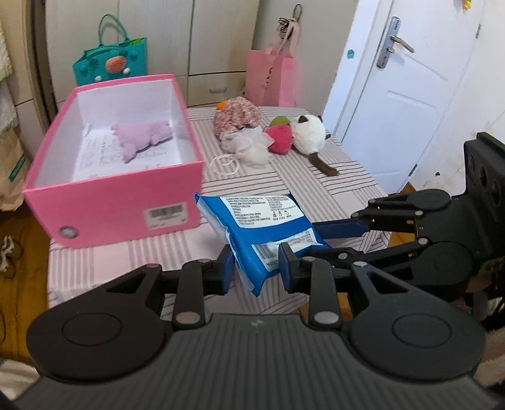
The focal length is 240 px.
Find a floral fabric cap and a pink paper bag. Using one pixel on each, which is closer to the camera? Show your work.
Floral fabric cap: pixel (237, 115), depth: about 44.5 cm
Pink paper bag: pixel (271, 79), depth: about 91.0 cm
Depths: 44.5 < 91.0
Closer to the camera: floral fabric cap
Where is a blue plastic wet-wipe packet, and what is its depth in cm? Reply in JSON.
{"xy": [259, 230], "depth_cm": 17.6}
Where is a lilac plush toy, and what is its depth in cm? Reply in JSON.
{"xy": [142, 137], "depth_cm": 37.5}
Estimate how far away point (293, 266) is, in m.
0.12
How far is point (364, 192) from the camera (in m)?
0.43
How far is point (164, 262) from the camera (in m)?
0.26
